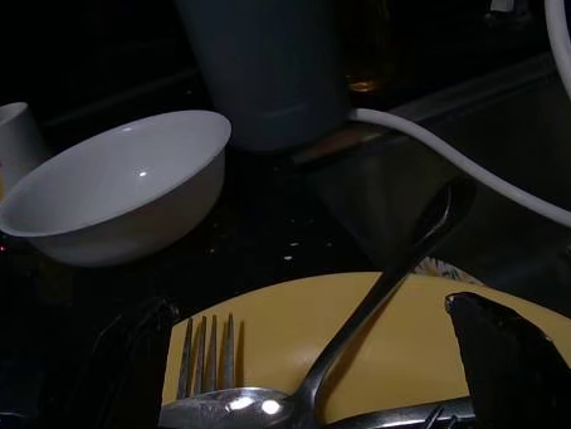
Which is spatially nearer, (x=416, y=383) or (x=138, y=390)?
(x=138, y=390)

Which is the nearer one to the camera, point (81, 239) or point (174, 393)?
point (174, 393)

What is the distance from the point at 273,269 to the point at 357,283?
6.8 centimetres

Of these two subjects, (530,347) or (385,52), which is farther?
(385,52)

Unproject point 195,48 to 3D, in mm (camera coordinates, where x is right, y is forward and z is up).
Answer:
(-66, 369, 121)

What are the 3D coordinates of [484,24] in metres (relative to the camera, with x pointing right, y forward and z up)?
(0.188, 0.479, 0.180)

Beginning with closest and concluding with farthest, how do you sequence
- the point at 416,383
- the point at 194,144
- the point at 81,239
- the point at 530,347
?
1. the point at 530,347
2. the point at 416,383
3. the point at 81,239
4. the point at 194,144

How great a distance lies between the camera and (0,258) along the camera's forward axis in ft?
1.130

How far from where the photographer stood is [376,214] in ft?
1.314

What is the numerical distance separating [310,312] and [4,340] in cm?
17.3

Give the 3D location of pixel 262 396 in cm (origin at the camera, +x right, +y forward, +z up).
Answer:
(-0.8, 16.6, -6.0)

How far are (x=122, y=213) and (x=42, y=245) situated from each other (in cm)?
5.3

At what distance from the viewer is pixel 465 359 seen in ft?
0.334

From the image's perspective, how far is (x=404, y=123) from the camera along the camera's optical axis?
404 millimetres

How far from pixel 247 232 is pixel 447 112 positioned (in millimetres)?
230

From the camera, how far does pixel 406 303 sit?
19.1 centimetres

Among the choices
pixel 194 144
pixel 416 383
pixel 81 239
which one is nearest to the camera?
pixel 416 383

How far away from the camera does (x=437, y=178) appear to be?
0.417 meters

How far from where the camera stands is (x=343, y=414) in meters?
0.173

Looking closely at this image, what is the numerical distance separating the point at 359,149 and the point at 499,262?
0.585 ft

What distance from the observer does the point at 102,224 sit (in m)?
0.258

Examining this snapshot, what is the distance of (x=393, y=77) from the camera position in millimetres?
442

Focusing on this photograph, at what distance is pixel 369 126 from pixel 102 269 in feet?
0.790
